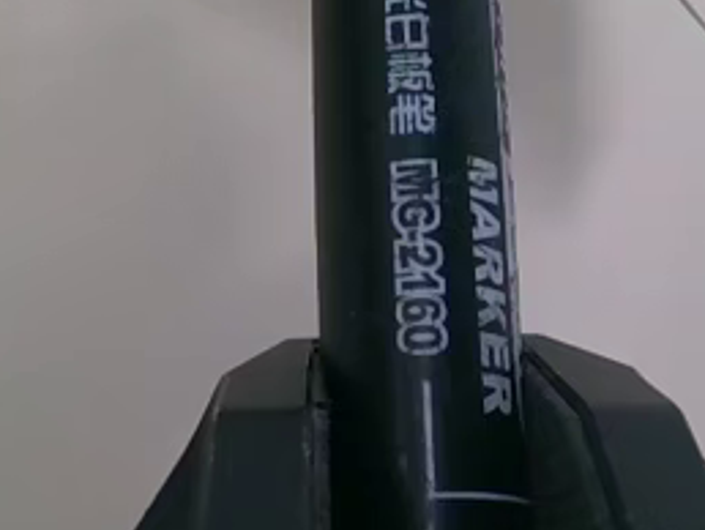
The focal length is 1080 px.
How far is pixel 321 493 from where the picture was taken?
73mm

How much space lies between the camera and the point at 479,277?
0.089 meters

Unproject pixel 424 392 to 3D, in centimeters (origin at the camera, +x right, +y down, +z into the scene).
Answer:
(0.6, 1.0, 8.5)

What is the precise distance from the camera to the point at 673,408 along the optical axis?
0.257 ft

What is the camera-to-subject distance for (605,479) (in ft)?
0.232

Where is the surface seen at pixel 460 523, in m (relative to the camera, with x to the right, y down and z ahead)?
(0.008, 0.019, 0.081)

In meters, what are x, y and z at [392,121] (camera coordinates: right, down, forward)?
(0.003, -0.012, 0.093)

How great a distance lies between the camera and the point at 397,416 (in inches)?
3.33

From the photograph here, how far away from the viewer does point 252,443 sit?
7.3 cm

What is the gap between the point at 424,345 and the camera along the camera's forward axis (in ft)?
0.283

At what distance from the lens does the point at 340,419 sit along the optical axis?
3.40 inches

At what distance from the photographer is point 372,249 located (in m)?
0.090
